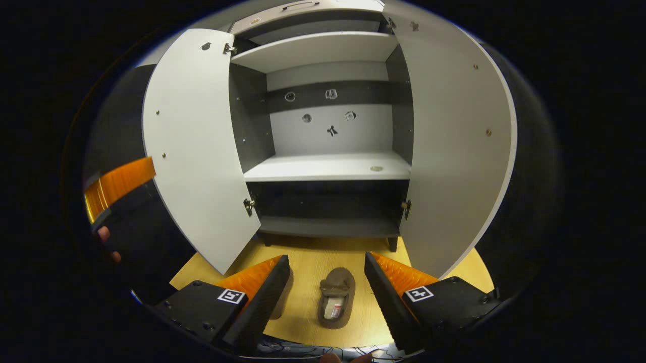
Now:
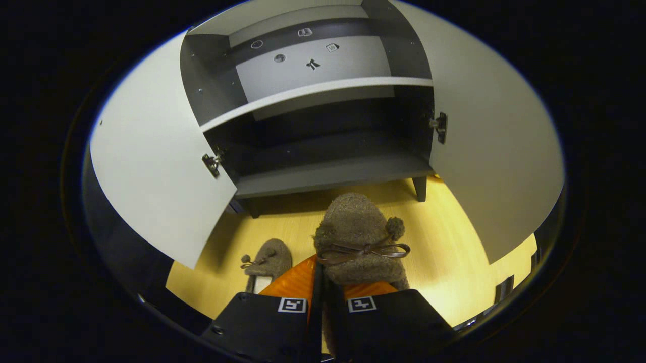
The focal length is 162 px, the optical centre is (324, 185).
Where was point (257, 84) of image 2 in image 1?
[285, 141]
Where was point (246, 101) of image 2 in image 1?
[275, 154]
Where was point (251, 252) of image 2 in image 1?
hidden
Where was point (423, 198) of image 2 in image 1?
[394, 250]
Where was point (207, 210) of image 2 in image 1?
[240, 238]
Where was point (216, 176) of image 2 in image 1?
[249, 215]
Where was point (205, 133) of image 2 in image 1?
[247, 182]
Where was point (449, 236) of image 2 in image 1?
hidden
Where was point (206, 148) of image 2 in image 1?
[246, 194]
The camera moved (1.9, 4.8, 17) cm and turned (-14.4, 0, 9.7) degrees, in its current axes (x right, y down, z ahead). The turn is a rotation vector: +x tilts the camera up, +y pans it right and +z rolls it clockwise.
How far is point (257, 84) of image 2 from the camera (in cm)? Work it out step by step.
Same point in image 1: (285, 141)
Lens distortion: too large to triangulate
Depth by eye ≈ 42.7 cm
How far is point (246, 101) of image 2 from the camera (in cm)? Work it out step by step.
Same point in image 1: (275, 154)
Lens distortion: too large to triangulate
Depth by eye ≈ 46.4 cm
